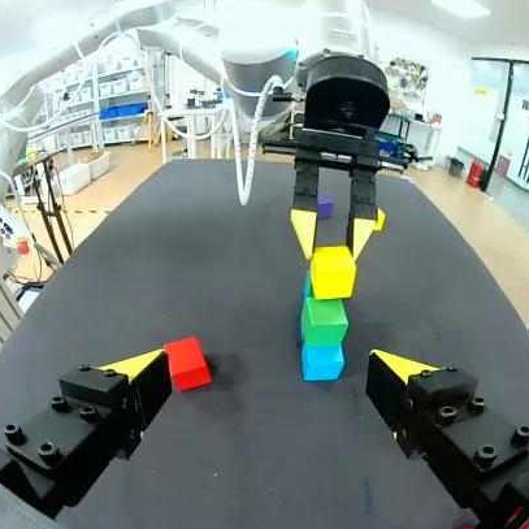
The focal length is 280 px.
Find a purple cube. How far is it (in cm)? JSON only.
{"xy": [326, 209], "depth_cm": 44.8}
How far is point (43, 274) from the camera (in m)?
1.235
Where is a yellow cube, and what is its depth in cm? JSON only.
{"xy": [332, 261], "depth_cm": 20.8}
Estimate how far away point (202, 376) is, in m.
0.199
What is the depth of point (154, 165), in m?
2.854
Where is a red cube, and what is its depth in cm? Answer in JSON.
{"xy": [187, 364], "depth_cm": 19.2}
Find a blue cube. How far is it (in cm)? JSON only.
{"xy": [324, 361], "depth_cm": 20.8}
